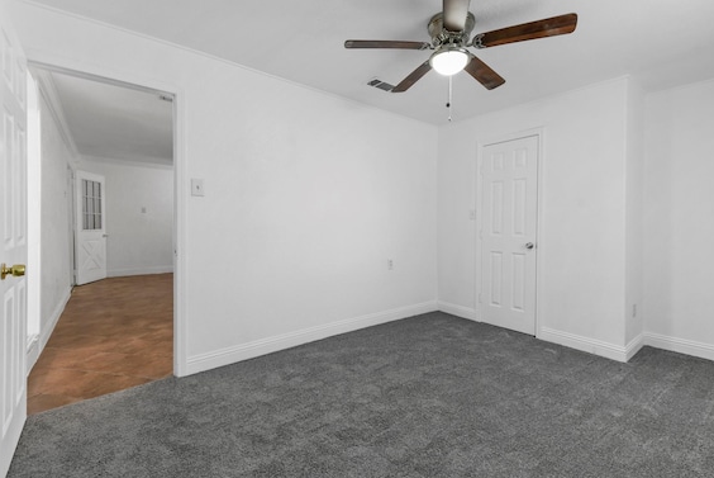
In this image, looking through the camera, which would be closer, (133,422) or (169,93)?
(133,422)

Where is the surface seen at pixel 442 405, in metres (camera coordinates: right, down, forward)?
(0.54, 1.04, 2.35)

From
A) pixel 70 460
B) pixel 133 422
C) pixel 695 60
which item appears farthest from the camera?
pixel 695 60

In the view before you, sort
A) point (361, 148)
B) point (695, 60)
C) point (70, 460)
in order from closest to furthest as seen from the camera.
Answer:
point (70, 460), point (695, 60), point (361, 148)

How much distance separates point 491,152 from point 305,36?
2.45 meters

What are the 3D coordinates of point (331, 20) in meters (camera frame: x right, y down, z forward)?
(-0.16, -1.36, 2.29)

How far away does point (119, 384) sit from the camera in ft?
8.86

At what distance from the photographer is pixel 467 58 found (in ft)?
6.82

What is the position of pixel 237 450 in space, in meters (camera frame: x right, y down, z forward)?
(-0.60, 1.06, 1.92)

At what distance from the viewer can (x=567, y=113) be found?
340 centimetres

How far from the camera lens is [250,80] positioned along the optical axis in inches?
121

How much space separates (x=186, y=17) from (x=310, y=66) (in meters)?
0.95

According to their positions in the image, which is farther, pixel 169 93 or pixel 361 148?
pixel 361 148

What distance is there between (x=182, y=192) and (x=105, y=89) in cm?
201

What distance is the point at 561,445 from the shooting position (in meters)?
1.93

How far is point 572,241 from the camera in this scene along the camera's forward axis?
3.42 m

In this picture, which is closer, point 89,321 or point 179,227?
point 179,227

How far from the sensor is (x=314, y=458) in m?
1.85

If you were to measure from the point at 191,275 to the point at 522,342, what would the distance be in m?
2.96

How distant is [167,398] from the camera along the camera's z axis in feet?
8.08

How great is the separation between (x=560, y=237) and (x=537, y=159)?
811 mm

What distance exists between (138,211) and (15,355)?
277 inches

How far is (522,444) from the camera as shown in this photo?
6.37ft
